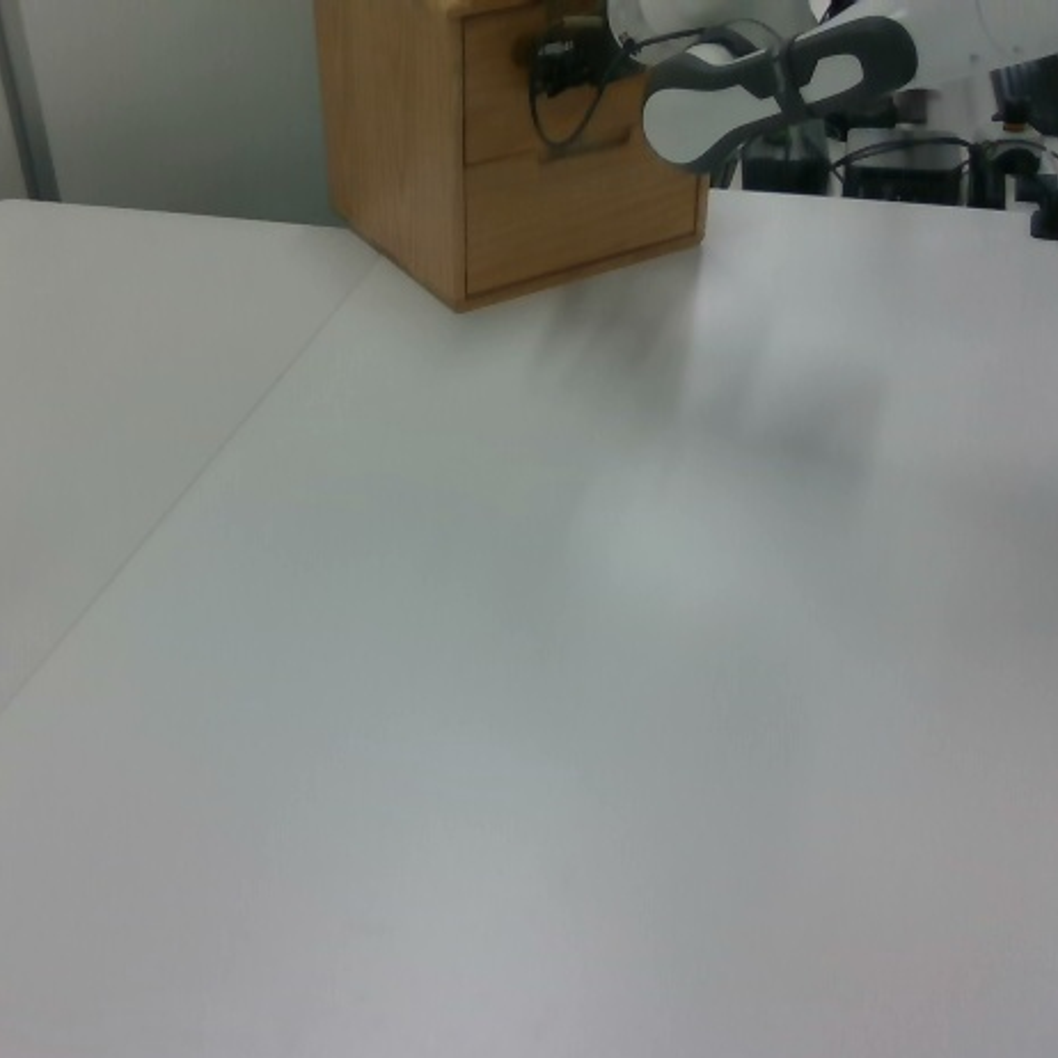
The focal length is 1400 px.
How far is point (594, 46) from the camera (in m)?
1.33
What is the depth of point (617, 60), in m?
1.32
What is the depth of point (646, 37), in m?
1.26
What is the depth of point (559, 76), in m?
1.41
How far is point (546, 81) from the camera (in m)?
1.42
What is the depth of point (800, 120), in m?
1.11
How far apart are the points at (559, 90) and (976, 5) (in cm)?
53.2
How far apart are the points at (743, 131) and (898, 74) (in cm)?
14.1
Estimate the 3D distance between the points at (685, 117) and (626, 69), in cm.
19.0
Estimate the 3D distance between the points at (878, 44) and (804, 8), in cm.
17.1
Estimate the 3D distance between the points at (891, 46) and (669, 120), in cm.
19.9
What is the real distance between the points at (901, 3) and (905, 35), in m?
0.02
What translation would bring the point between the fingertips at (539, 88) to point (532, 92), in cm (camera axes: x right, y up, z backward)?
-0.9, -1.0, 1.6
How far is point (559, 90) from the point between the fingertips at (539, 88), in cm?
2.5
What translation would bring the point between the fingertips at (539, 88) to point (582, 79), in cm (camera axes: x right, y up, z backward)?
3.8, -0.8, 5.2
